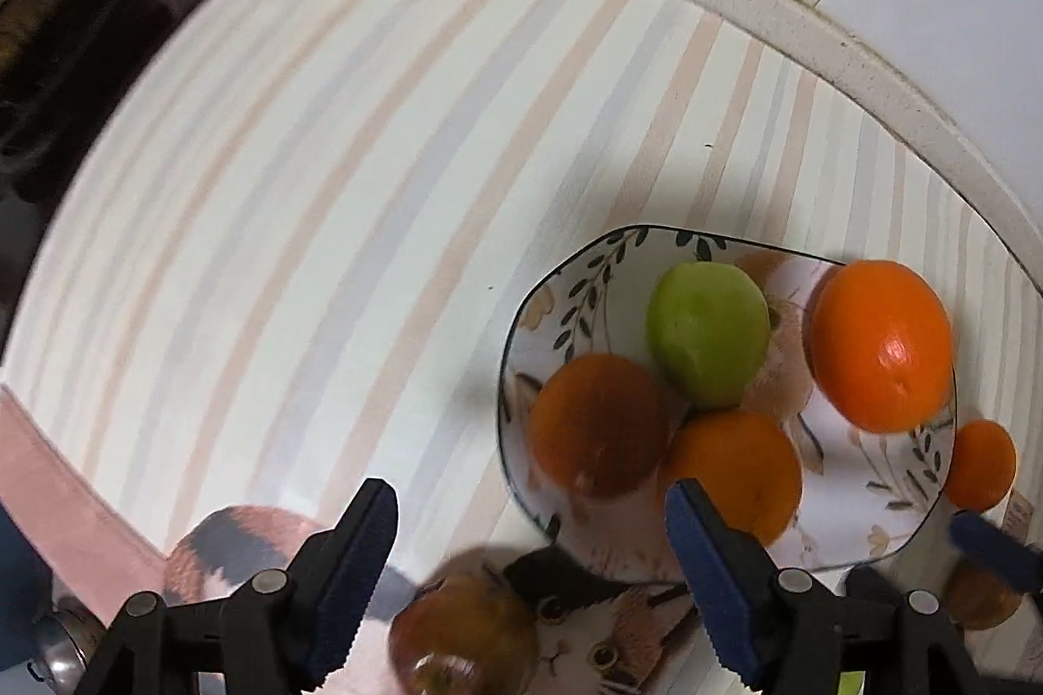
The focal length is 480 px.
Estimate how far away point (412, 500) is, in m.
0.207
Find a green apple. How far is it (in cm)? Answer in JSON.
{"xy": [709, 332], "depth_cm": 16.8}
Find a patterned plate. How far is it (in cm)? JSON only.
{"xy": [908, 515], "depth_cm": 20.1}
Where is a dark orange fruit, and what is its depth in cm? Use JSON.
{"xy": [600, 426], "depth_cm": 15.8}
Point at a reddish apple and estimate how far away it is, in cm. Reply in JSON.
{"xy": [463, 648], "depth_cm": 15.0}
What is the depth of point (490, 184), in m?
0.228
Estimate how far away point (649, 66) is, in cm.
24.5
